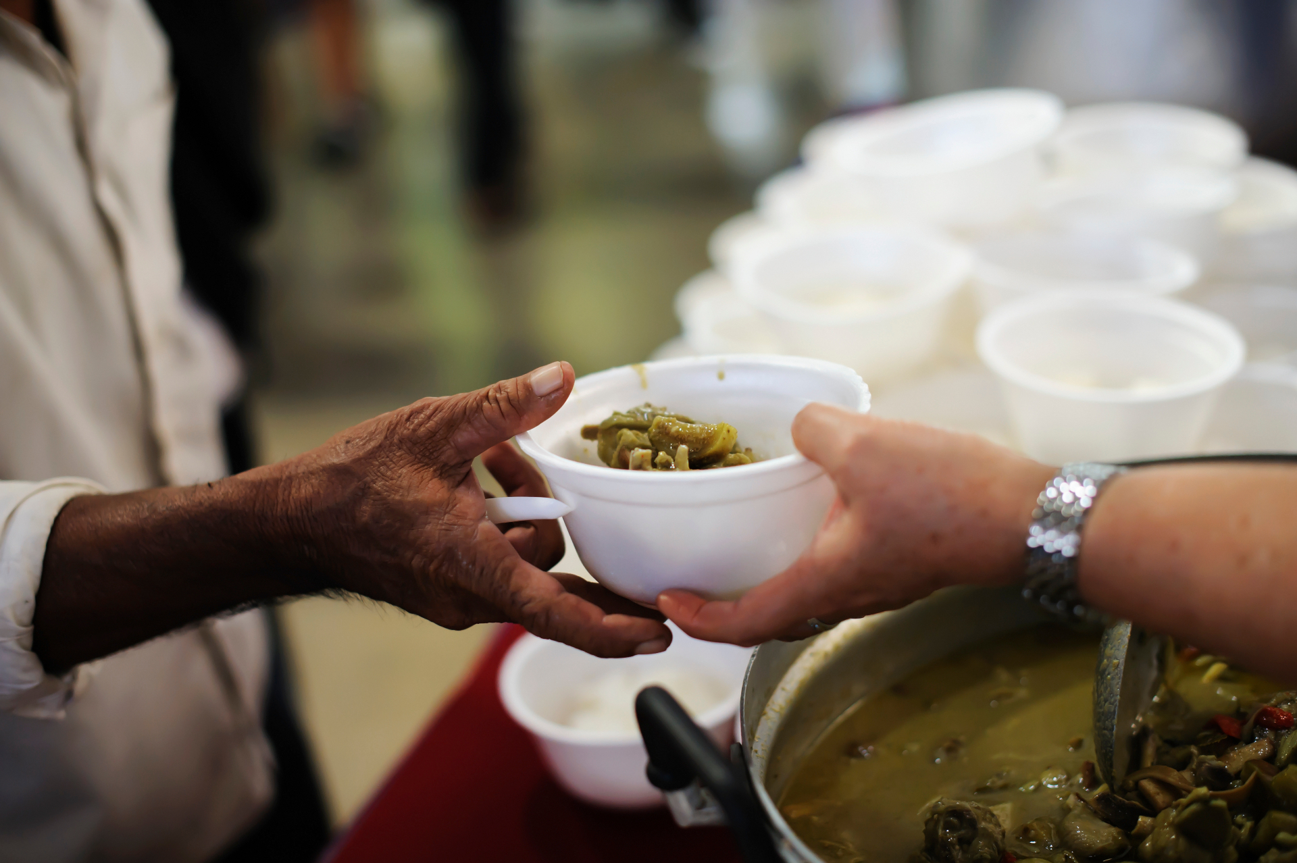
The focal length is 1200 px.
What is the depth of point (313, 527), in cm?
42.2
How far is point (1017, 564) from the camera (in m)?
0.37
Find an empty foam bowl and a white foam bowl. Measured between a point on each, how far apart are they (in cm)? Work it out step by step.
Empty foam bowl: pixel (1106, 372), depth ≈ 61.3 cm
White foam bowl: pixel (694, 504), depth ≈ 37.5 cm
Difference in the image plane ≈ 22.6 cm
Depth difference = 61.3 - 37.5 = 23.8 cm
Straight-line distance = √(difference in the image plane² + depth difference²) = √(22.6² + 23.8²) = 32.8 cm
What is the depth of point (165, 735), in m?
0.57
